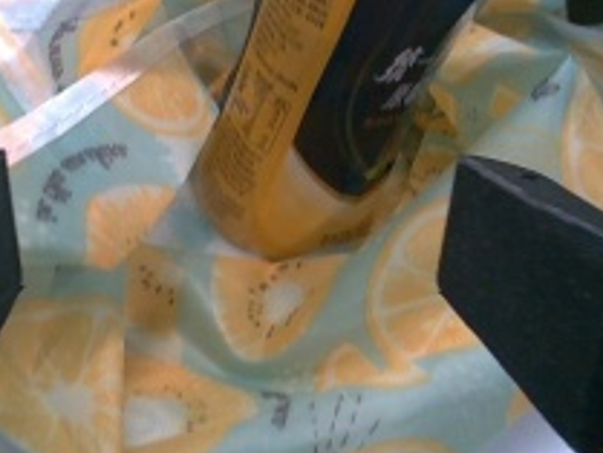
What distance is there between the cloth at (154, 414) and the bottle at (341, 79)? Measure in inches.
Roughly 3.5 inches.
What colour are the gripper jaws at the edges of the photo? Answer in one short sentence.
The gripper jaws are black.
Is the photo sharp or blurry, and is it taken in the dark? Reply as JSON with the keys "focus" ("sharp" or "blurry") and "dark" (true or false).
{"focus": "blurry", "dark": false}
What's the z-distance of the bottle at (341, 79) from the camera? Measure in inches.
Roughly 6.0 inches.
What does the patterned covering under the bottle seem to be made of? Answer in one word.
Fabric
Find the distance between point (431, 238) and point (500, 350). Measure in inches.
Roughly 2.3 inches.
